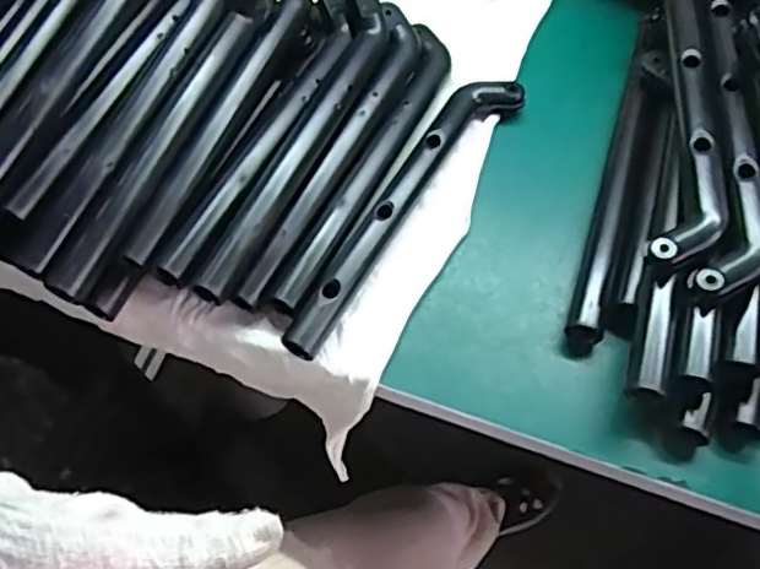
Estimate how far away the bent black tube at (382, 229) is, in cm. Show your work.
Edges: (506, 82), (285, 347)
Actual span: about 22.0 cm
Apparent span = sqrt((506 - 285)^2 + (347 - 82)^2) = 345 px
Focal length: about 750 px
Depth = focal length * actual span / apparent span = 750 * 22.0 / 345 = 47.8 cm
